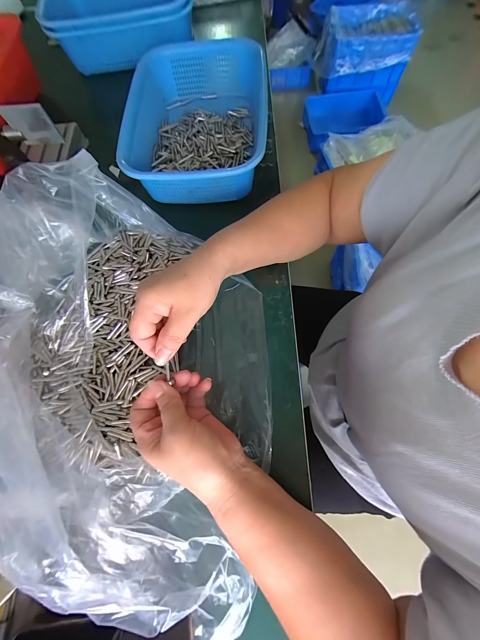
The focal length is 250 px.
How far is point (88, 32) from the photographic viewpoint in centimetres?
49.0

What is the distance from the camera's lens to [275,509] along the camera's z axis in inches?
8.59

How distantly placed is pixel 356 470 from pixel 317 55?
215.5cm

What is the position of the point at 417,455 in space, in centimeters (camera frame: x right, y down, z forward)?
(13.4, 10.3, 18.9)

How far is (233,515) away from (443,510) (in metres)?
0.15

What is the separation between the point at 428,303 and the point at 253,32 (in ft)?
2.89

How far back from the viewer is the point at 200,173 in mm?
331

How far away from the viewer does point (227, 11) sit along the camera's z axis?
63.3cm

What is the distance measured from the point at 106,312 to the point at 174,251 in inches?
5.04

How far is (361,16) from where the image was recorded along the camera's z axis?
1.39 meters

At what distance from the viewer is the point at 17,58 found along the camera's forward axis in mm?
492

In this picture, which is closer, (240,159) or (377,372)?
(377,372)

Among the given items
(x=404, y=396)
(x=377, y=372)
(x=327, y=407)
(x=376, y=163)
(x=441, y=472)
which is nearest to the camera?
(x=441, y=472)

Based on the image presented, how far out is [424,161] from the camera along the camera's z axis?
0.22 metres

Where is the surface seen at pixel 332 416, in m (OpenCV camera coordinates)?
(0.147, 0.155, 0.398)

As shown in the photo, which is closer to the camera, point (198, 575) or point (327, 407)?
point (198, 575)

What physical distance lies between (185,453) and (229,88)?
0.60 meters

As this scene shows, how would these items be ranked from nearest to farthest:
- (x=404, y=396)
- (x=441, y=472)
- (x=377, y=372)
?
1. (x=441, y=472)
2. (x=404, y=396)
3. (x=377, y=372)

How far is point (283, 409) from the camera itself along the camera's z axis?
0.974 feet

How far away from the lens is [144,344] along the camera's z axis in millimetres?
252

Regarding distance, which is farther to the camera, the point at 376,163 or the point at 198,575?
the point at 376,163

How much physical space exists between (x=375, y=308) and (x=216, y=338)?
0.614 ft

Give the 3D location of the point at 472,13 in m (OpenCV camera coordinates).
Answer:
(1.457, -1.916, 1.617)
